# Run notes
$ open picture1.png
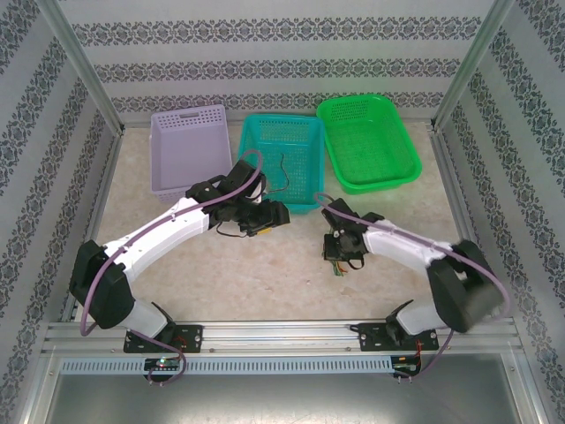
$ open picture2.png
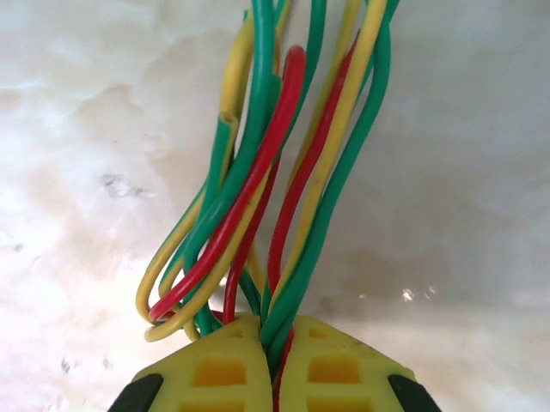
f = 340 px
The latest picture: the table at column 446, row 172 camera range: 0.09 metres.
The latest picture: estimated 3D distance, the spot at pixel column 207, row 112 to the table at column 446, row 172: 0.07 metres.
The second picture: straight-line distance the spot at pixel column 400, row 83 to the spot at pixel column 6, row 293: 0.15 metres.
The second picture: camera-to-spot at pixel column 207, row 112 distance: 0.10 metres.
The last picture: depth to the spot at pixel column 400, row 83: 0.09 metres.
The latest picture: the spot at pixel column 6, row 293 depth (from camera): 0.12 metres.
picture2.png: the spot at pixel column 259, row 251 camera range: 0.10 metres.
